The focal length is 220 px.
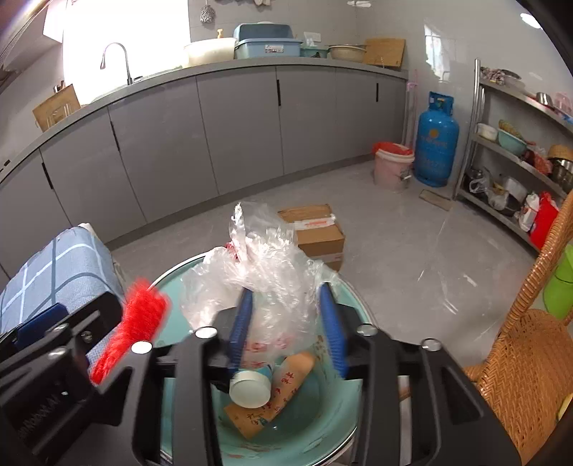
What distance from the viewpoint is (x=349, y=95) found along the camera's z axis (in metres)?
1.17

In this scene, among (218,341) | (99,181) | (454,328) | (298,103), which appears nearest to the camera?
(218,341)

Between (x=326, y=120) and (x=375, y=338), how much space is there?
137.7 centimetres

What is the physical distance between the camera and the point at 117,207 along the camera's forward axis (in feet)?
2.86

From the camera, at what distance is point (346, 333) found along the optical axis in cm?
7.4

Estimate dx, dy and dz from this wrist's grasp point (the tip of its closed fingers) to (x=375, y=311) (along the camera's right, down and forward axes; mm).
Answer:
(319, 229, 564)

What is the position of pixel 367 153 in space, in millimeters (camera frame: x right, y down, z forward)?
(648, -626, 1544)

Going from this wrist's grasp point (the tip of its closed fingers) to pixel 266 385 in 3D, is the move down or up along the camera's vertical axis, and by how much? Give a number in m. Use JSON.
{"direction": "down", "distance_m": 0.147}

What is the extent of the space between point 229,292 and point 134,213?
1.12 metres

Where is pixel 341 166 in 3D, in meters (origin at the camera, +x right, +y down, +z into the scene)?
(0.413, -0.490, 1.504)

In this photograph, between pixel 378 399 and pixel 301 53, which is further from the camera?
pixel 301 53

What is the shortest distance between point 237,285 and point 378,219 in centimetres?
108.8

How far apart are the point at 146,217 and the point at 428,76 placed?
213.4 cm

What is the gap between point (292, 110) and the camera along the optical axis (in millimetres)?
1074

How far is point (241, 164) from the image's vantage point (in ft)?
3.69

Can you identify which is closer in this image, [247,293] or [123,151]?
[247,293]

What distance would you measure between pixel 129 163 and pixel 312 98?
1.02 m

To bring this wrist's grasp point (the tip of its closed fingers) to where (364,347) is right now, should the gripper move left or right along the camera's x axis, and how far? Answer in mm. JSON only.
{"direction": "right", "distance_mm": 29}

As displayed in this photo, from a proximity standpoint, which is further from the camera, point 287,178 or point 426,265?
point 287,178

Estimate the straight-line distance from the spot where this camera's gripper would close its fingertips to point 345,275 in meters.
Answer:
0.75

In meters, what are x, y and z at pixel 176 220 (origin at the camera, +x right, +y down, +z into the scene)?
(-0.587, -0.079, 1.113)

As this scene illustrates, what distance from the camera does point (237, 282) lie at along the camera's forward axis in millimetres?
109

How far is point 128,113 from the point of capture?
2.212ft

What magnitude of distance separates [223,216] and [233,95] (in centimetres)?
63.1

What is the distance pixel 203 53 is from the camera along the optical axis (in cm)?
70.0

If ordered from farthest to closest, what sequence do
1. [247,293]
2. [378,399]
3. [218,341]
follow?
[247,293]
[218,341]
[378,399]

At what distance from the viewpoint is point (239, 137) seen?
1.03 meters
